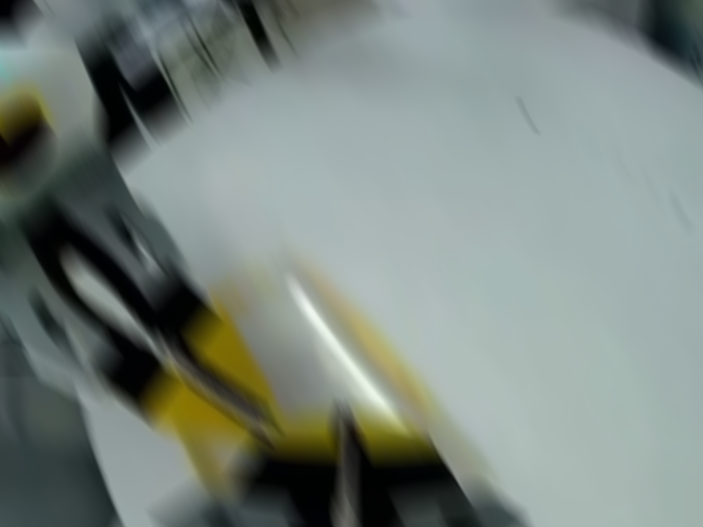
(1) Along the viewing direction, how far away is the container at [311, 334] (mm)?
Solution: 243 millimeters
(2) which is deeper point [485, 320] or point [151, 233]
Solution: point [485, 320]
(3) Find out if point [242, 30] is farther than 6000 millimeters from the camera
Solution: no
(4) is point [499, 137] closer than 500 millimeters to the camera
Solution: yes
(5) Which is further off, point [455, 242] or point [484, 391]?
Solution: point [455, 242]
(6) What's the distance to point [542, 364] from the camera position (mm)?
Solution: 194 millimeters
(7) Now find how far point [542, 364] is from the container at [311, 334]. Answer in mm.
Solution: 169 millimeters
